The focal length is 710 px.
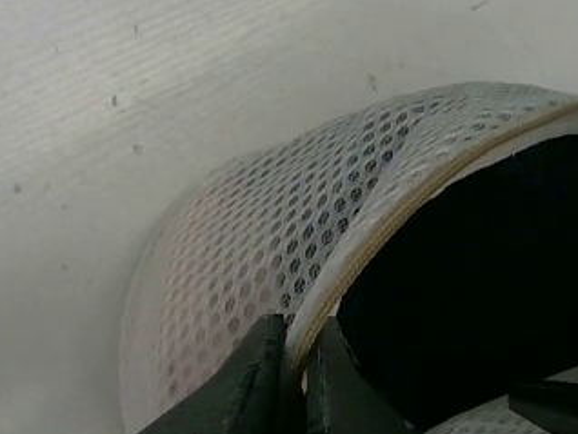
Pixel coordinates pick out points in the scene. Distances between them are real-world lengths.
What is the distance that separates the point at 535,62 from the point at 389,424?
26.0cm

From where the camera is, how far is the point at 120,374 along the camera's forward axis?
25.0 cm

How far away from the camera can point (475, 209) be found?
0.630ft

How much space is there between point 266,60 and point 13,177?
9.9cm

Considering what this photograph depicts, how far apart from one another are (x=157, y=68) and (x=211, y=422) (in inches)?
7.52

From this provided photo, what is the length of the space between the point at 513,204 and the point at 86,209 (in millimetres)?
145

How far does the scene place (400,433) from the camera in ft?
0.278

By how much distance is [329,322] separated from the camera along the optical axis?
0.433 feet

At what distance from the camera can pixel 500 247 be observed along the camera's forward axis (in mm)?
195

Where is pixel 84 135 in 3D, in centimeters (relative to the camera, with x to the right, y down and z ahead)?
(-7.1, -2.9, 25.2)

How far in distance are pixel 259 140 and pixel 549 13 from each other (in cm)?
15.0

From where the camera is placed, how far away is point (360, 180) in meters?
0.160

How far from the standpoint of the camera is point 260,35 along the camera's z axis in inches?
10.65

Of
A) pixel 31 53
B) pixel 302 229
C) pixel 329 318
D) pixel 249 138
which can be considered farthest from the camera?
pixel 249 138

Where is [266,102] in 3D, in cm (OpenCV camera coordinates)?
(-0.8, -4.4, 27.1)

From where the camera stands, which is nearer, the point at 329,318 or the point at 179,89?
the point at 329,318

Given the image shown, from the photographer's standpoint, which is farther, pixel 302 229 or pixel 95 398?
pixel 95 398

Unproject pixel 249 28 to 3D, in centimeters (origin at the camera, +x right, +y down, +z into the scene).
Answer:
(-1.4, -7.2, 26.9)

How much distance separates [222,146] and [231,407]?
0.593 feet

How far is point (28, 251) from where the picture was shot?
0.247 metres

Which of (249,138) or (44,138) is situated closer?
(44,138)

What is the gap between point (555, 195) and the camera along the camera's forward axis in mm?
195

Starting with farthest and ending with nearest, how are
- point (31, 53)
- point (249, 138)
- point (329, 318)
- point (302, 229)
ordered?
point (249, 138), point (31, 53), point (302, 229), point (329, 318)
